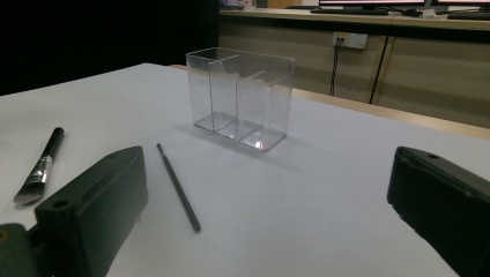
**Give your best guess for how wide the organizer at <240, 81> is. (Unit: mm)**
Just about 130 mm.

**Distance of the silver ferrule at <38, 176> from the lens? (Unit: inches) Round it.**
10 in or so.

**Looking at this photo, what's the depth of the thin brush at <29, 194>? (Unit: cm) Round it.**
23 cm or so.

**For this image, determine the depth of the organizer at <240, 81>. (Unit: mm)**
Roughly 276 mm from the viewpoint.

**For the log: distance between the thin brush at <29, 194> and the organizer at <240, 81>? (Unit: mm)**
Straight line: 230 mm.

